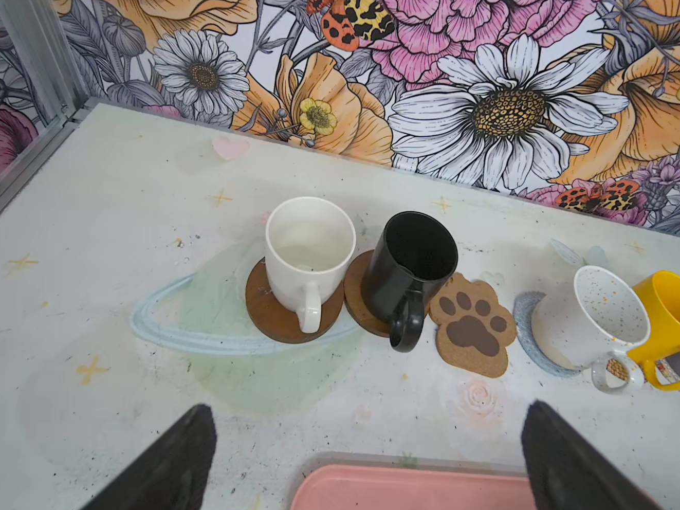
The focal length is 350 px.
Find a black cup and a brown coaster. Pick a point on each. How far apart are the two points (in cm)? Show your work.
Black cup: at (416, 255), depth ≈ 40.6 cm
Brown coaster: at (272, 317), depth ≈ 36.9 cm
Offset across the image ≈ 16.8 cm
Depth offset = 40.6 - 36.9 = 3.7 cm
Total distance = sqrt(offset across the image^2 + depth offset^2) = sqrt(16.8^2 + 3.7^2) = 17.2 cm
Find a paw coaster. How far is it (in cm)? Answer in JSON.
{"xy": [477, 327], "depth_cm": 43.3}
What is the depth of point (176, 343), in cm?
33.9
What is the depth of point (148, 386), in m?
0.313
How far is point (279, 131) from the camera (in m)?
0.564
